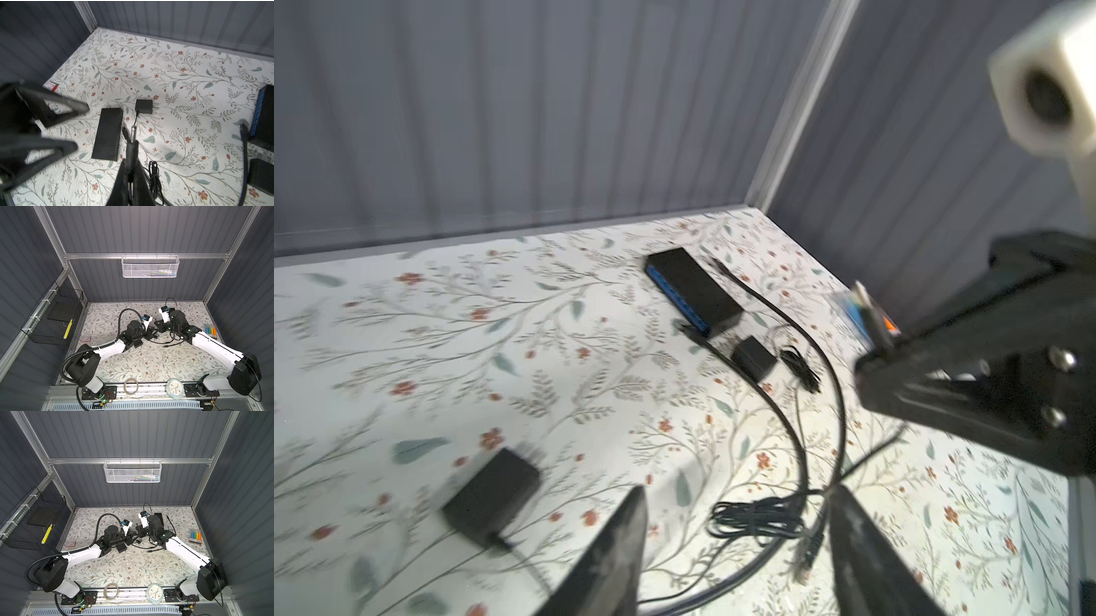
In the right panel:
> Would you say the switch at (692, 293) is left or right of the gripper?
left
> how much further does the gripper need to advance to be level with the switch at (692, 293)
(Unit: metres)
0.356 metres
